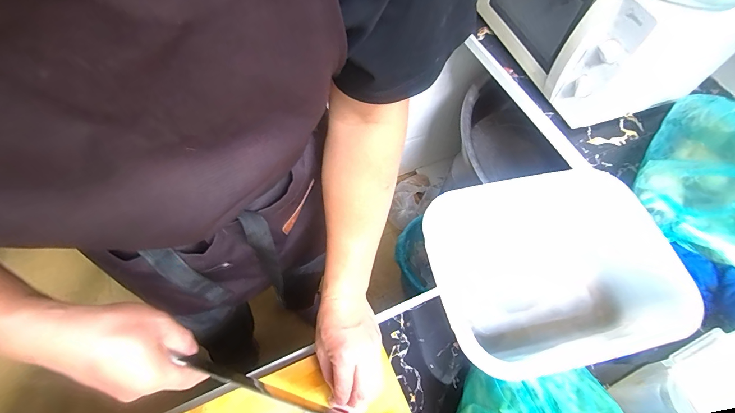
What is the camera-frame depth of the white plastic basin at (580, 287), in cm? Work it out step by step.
Edges: (439, 296), (667, 239)
True size parallel to the image plane ~ 32.7 cm
Size in pixels = sqrt((667 - 439)**2 + (296 - 239)**2) = 235 px
Focal length ~ 350 px
Depth = focal length * true size / size in pixels = 350 * 32.7 / 235 = 48.7 cm
